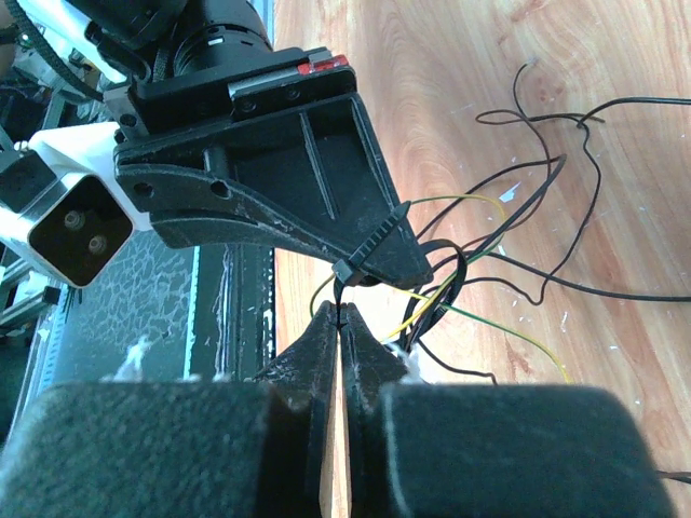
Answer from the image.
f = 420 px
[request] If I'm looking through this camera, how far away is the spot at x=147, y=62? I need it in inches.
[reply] ~8.4 in
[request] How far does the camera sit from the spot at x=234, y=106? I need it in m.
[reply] ~0.162 m
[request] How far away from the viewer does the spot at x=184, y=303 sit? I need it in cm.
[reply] ~48.9 cm
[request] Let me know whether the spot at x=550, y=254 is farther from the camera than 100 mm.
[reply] yes
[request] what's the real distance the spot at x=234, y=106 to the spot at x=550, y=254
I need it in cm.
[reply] ~21.2 cm
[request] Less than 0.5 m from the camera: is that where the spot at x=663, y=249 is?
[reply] yes
